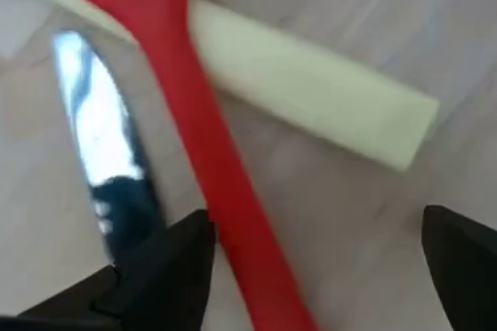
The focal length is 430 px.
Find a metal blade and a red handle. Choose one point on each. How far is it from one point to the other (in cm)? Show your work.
Metal blade: pixel (100, 156), depth ≈ 11.1 cm
Red handle: pixel (245, 262), depth ≈ 11.1 cm
Difference in the image plane ≈ 4.6 cm
Depth difference = 11.1 − 11.1 = 0.0 cm
Straight-line distance = √(difference in the image plane² + depth difference²) = √(4.6² + 0.0²) = 4.6 cm
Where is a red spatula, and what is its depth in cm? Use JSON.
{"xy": [185, 103], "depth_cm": 10.5}
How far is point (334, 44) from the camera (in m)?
0.110
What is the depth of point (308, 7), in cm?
10.9
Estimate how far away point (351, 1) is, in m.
0.109
